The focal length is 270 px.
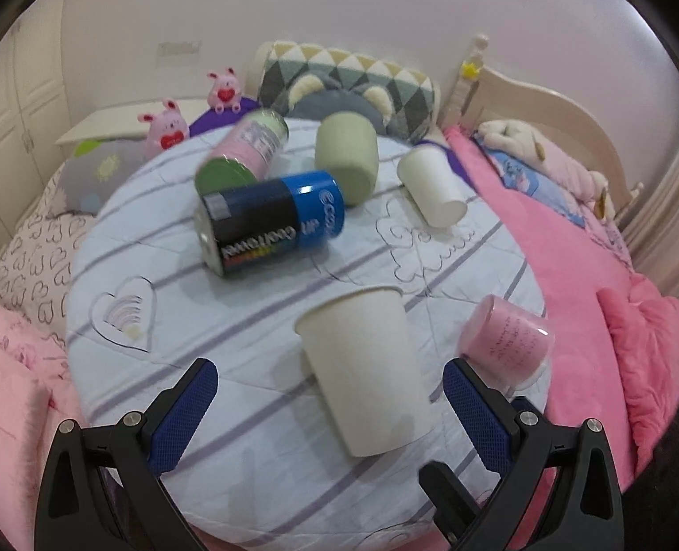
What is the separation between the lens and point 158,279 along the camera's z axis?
0.607ft

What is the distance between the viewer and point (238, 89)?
69.3 cm

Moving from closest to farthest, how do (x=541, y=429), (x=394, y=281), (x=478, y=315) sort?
1. (x=541, y=429)
2. (x=478, y=315)
3. (x=394, y=281)

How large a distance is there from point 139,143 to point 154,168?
0.75 m

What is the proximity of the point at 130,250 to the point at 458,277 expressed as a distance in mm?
321

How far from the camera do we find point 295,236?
0.660 ft

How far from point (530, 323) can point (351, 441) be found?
16.2 centimetres

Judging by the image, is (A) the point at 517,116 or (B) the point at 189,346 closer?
(B) the point at 189,346

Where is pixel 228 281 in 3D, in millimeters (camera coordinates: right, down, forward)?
(-87, 4, 202)

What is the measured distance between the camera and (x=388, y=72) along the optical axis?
825 millimetres

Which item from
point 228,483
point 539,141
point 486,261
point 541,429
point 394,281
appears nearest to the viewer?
point 541,429

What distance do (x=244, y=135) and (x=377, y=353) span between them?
0.752 ft

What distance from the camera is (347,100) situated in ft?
2.51

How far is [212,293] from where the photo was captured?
0.19 metres

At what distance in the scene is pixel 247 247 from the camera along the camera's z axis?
0.18 meters

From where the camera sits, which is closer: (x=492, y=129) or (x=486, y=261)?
(x=486, y=261)

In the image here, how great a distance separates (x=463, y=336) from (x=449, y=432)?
85 mm

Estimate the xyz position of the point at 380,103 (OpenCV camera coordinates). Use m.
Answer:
(0.147, -0.590, 0.797)

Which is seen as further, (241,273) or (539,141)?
(539,141)

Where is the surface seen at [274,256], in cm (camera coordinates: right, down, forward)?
(-5.0, -1.5, 20.8)

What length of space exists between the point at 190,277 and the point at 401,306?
0.16m

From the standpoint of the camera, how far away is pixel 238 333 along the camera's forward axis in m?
0.18

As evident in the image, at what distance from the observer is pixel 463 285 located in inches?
10.32
